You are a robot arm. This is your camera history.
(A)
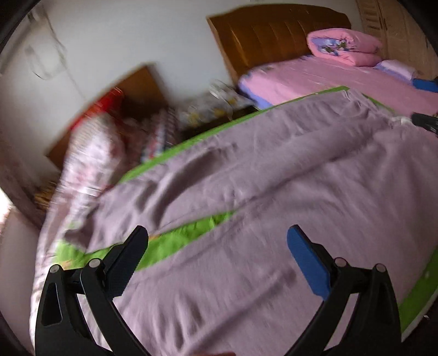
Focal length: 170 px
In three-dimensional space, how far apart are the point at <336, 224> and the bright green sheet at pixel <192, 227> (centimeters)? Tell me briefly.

That's roughly 20.2 centimetres.

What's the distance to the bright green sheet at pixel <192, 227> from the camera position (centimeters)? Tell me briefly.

Maybe 24.3 centimetres.

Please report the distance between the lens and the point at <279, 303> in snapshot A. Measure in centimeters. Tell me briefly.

Roughly 14.1 centimetres from the viewpoint.

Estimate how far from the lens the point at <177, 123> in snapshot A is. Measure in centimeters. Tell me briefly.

It's 108.4 centimetres away.

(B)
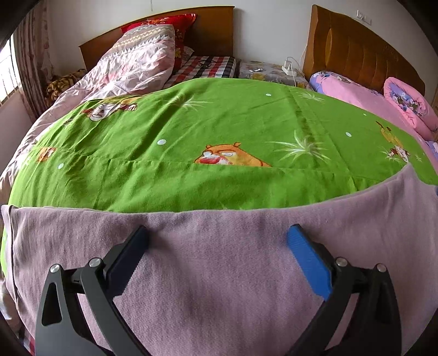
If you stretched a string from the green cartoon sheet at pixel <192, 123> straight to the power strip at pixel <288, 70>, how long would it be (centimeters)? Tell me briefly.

approx 112.8 centimetres

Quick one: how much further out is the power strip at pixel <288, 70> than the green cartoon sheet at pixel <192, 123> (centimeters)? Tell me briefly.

I'd say 72.0 centimetres.

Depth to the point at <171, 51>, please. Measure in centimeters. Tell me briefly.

I'd estimate 69.9 centimetres.

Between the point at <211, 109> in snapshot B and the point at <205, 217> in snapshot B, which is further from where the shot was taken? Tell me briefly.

Farther: the point at <211, 109> in snapshot B

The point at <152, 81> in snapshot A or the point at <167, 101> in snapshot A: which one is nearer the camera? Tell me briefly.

I'd say the point at <152, 81> in snapshot A.

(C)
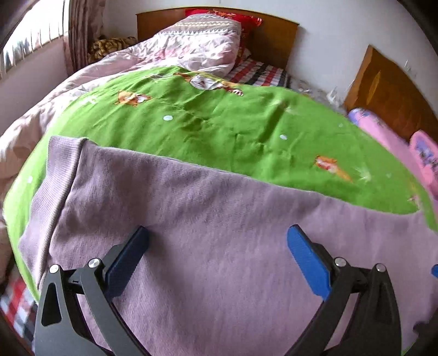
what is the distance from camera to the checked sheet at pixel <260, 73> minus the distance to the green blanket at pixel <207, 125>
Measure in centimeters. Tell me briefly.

Just about 72.1 centimetres.

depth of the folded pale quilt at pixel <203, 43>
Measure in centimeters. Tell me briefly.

Somewhere near 71.2 centimetres.

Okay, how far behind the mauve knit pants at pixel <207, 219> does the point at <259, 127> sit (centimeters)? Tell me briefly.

Around 9.3 centimetres deeper.

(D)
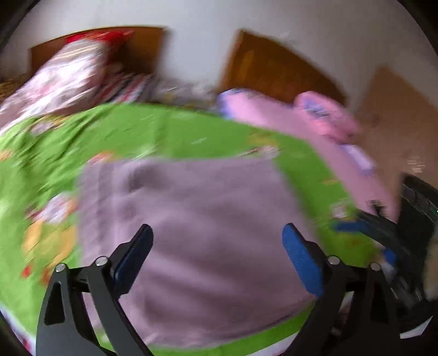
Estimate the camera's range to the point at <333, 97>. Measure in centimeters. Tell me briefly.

Roughly 158.5 centimetres.

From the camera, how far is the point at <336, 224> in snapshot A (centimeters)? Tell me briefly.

Maybe 17.1 centimetres.

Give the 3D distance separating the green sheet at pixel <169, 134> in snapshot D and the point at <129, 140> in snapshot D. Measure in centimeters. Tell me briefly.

Straight line: 9.2 centimetres.

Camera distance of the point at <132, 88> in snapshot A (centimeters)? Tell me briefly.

That's 111.6 centimetres.

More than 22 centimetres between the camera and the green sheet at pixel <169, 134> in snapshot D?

Yes

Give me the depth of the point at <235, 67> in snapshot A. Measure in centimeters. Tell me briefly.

Its depth is about 114.6 centimetres.

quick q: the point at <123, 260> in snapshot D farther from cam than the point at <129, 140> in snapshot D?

No

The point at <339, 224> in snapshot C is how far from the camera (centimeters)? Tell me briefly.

About 11.8 centimetres.

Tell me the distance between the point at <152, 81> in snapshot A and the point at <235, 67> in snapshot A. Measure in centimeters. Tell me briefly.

About 68.5 centimetres apart.

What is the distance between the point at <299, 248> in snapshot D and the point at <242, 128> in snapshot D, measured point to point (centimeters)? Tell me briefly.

I'd say 45.4 centimetres.

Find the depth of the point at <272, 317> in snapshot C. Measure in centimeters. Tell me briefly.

Maybe 8.0 centimetres.

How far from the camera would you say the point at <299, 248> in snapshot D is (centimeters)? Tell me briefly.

I'd say 8.1 centimetres.

